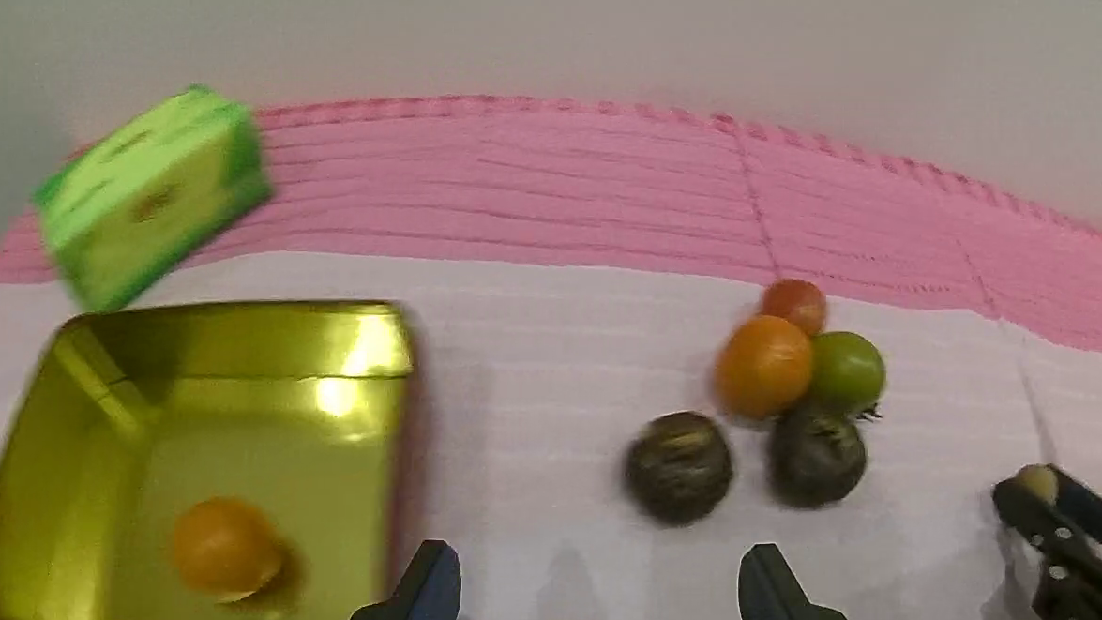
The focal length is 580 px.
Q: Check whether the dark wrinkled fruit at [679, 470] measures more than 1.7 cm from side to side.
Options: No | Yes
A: Yes
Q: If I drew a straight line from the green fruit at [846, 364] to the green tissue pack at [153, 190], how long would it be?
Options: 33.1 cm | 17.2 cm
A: 33.1 cm
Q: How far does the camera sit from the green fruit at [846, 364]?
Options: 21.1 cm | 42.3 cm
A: 21.1 cm
